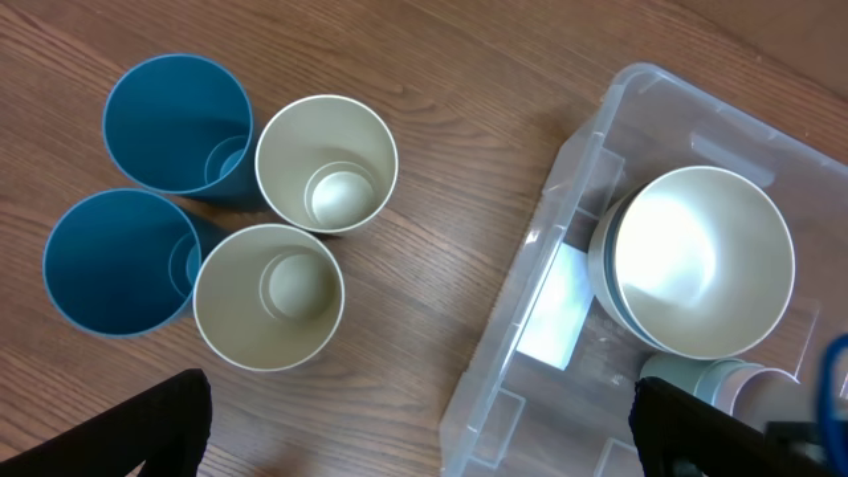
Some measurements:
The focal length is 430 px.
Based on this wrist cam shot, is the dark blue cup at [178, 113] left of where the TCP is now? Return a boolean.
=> true
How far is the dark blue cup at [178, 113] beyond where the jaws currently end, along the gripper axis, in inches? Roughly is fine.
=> 10 inches
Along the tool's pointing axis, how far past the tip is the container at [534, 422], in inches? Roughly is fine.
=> 10 inches
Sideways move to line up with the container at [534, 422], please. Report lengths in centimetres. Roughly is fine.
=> right by 11 centimetres
